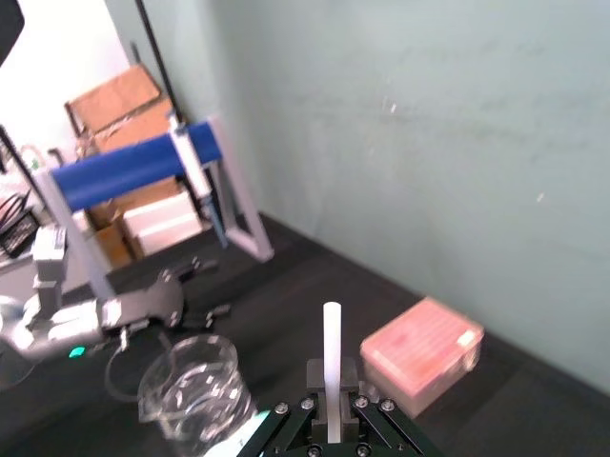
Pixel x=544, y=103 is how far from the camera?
Approximately 57.0 cm

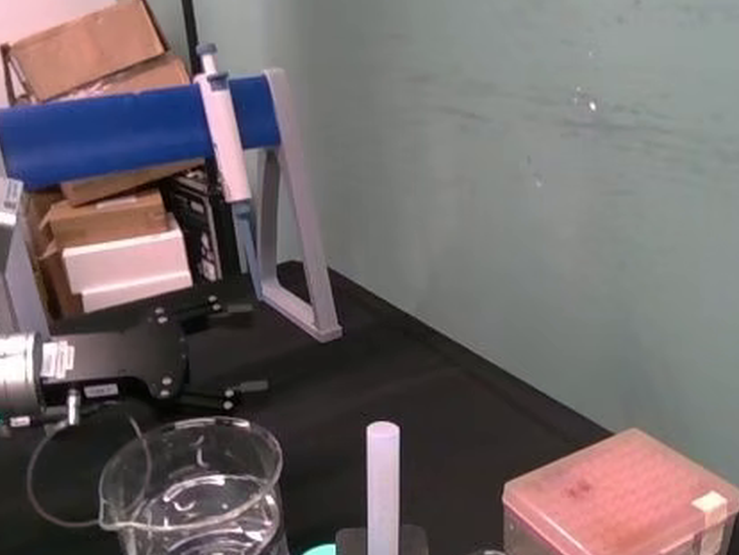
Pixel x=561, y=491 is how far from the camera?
Approximately 42.9 cm

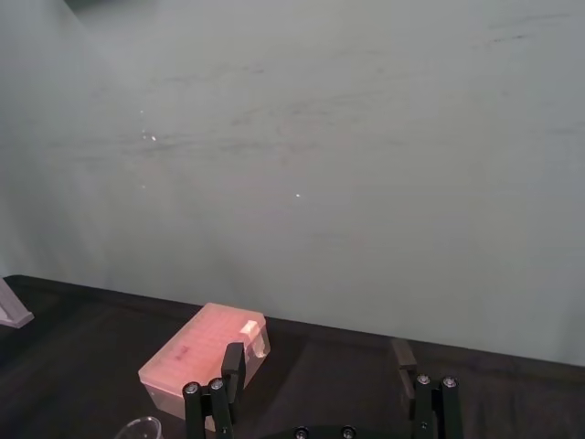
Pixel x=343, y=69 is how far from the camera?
Approximately 56.3 cm

